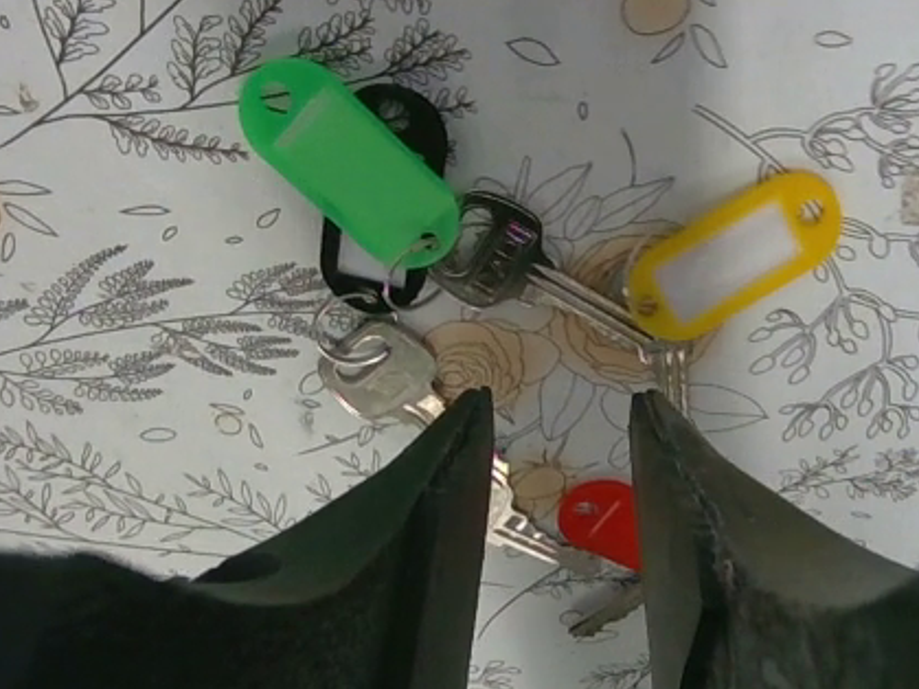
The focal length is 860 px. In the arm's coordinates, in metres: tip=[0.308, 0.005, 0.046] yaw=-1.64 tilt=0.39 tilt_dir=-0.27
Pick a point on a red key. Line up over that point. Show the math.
Red key: pixel (595, 512)
Going straight down, the gripper lands at: (549, 293)
Error right in the image ≈ 0.010 m
Error up in the image ≈ -0.062 m
Image right, in the arm's axes = (cos(yaw), sin(yaw)) = (cos(-1.64), sin(-1.64)) = (-0.069, -0.998)
Image up, in the arm's axes = (-sin(yaw), cos(yaw)) = (0.998, -0.069)
Move = error right × image right + error up × image up = 0.010 × (-0.069, -0.998) + (-0.062) × (0.998, -0.069) = (-0.063, -0.006) m
Goal = tip + move = (0.308, 0.005) + (-0.063, -0.006) = (0.245, -0.001) m
Distance to move = √((-0.063)² + (-0.006)²) = 0.063 m
Lined up before moving (within 0.02 m)? 0.063 ≥ 0.02, so no
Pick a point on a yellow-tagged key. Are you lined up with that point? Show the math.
Yellow-tagged key: pixel (781, 227)
Going straight down, the gripper lands at: (549, 293)
Error right in the image ≈ 0.048 m
Error up in the image ≈ 0.015 m
Image right, in the arm's axes = (cos(yaw), sin(yaw)) = (cos(-1.64), sin(-1.64)) = (-0.069, -0.998)
Image up, in the arm's axes = (-sin(yaw), cos(yaw)) = (0.998, -0.069)
Move = error right × image right + error up × image up = 0.048 × (-0.069, -0.998) + 0.015 × (0.998, -0.069) = (0.012, -0.049) m
Goal = tip + move = (0.308, 0.005) + (0.012, -0.049) = (0.320, -0.044) m
Distance to move = √(0.012² + (-0.049)²) = 0.050 m
Lined up (within 0.02 m)? 0.050 ≥ 0.02, so no
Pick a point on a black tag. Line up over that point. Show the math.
Black tag: pixel (400, 106)
Going straight down, the gripper lands at: (549, 293)
Error right in the image ≈ -0.028 m
Error up in the image ≈ 0.042 m
Image right, in the arm's axes = (cos(yaw), sin(yaw)) = (cos(-1.64), sin(-1.64)) = (-0.069, -0.998)
Image up, in the arm's axes = (-sin(yaw), cos(yaw)) = (0.998, -0.069)
Move = error right × image right + error up × image up = -0.028 × (-0.069, -0.998) + 0.042 × (0.998, -0.069) = (0.044, 0.025) m
Goal = tip + move = (0.308, 0.005) + (0.044, 0.025) = (0.352, 0.030) m
Distance to move = √(0.044² + 0.025²) = 0.051 m
Lined up before moving (within 0.02 m)? 0.051 ≥ 0.02, so no
